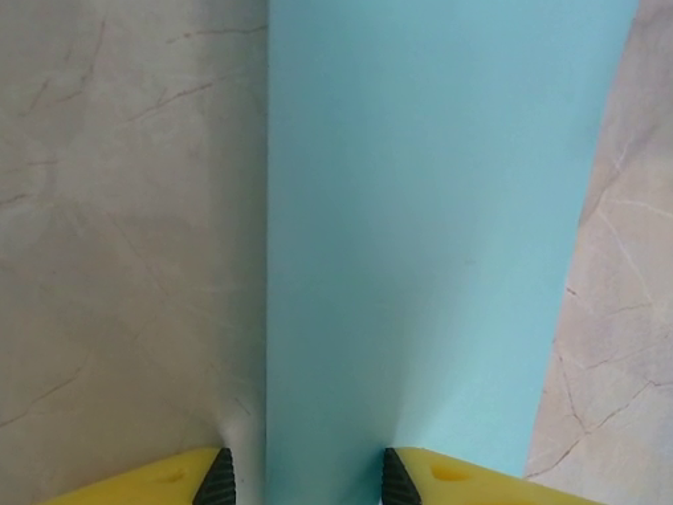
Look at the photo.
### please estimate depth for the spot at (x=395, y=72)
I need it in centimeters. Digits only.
8.5

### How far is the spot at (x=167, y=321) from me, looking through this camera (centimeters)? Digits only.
7.6

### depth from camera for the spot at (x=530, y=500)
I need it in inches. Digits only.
2.7

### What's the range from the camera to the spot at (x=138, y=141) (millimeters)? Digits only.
67

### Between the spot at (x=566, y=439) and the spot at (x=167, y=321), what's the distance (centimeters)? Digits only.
13.8

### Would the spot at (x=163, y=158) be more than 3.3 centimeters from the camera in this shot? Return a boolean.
true

